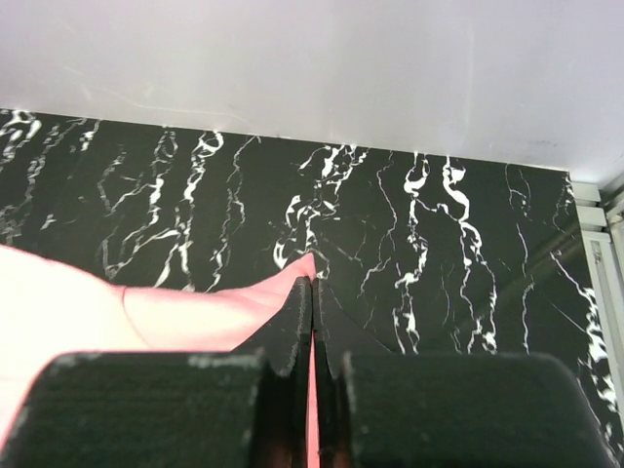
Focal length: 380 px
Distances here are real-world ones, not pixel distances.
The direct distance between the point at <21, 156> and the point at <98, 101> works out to 0.099 m.
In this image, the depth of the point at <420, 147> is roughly 0.394 m.
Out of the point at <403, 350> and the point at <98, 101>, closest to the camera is the point at <403, 350>.
